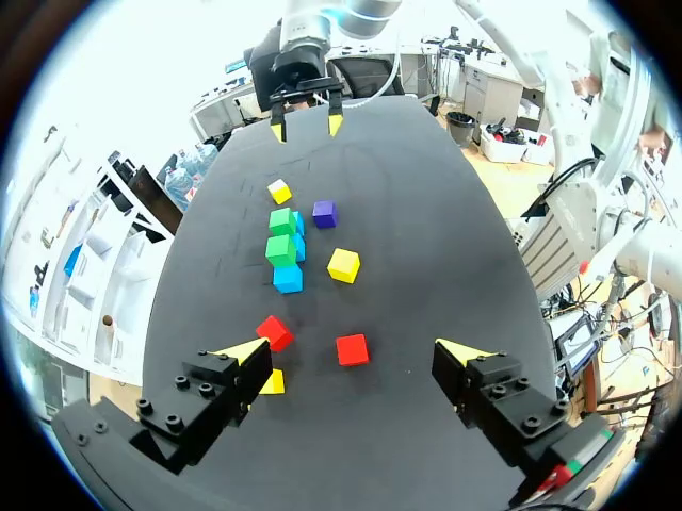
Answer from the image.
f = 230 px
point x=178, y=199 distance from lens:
1.595 metres.
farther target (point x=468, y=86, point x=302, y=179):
Point x=468, y=86.
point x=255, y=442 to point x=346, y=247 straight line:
0.306 metres.
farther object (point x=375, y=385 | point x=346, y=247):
Point x=346, y=247.
